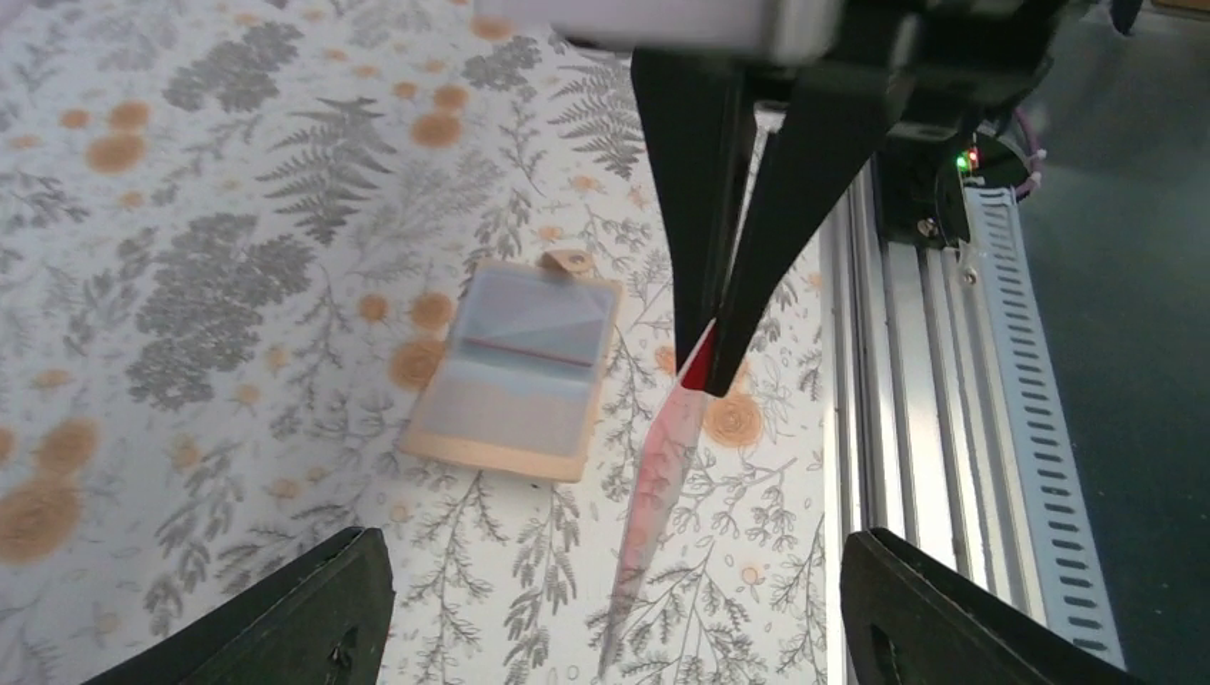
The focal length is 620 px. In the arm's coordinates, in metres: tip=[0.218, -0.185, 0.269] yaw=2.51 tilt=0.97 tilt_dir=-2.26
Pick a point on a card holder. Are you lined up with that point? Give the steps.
Card holder: pixel (505, 406)
Going straight down, the gripper lands at: (584, 663)
Gap right in the picture ≈ -0.052 m
Gap up in the picture ≈ 0.142 m
Picture right, in the arm's axes = (cos(yaw), sin(yaw)) = (cos(2.51), sin(2.51)) = (-0.807, 0.590)
Picture up, in the arm's axes = (-sin(yaw), cos(yaw)) = (-0.590, -0.807)
Move = gap right · picture right + gap up · picture up = -0.052 · (-0.807, 0.590) + 0.142 · (-0.590, -0.807) = (-0.042, -0.145) m
New position = tip + move = (0.218, -0.185) + (-0.042, -0.145) = (0.176, -0.330) m
Length of the move = √((-0.042)² + (-0.145)²) = 0.151 m
Lined up (within 0.02 m)? 0.151 ≥ 0.02, so no
